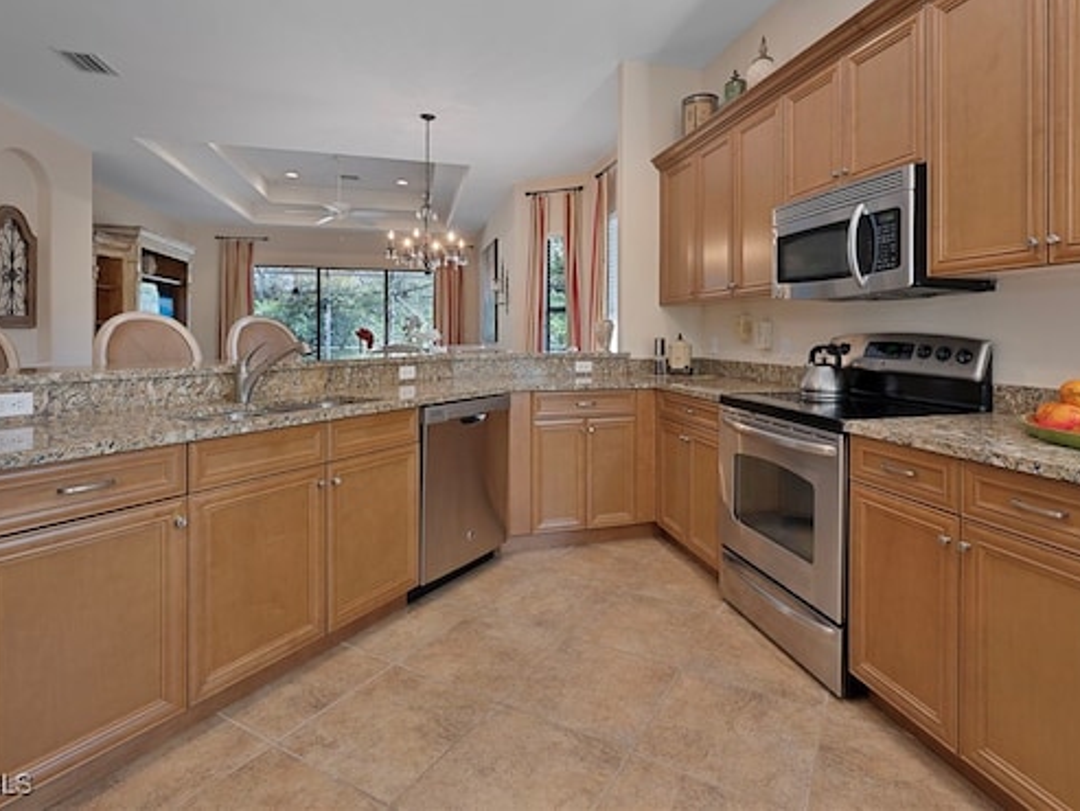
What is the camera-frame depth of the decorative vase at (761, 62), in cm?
299.5
